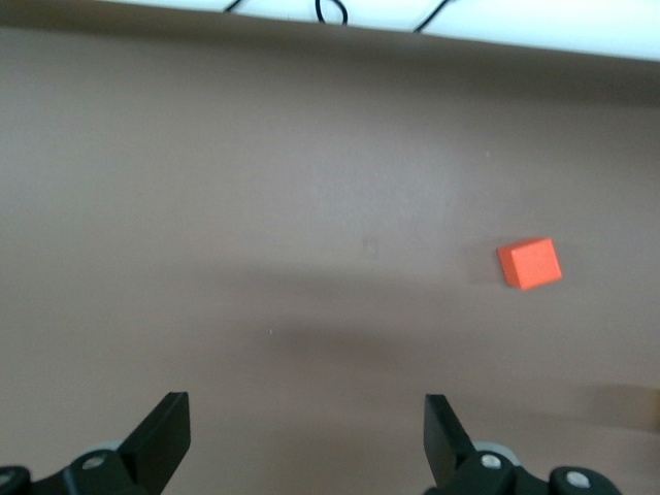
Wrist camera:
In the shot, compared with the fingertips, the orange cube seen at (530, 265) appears higher.
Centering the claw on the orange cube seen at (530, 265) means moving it 242 mm right and 20 mm up.
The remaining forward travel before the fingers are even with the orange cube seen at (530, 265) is 307 mm.
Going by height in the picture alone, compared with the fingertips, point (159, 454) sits lower.
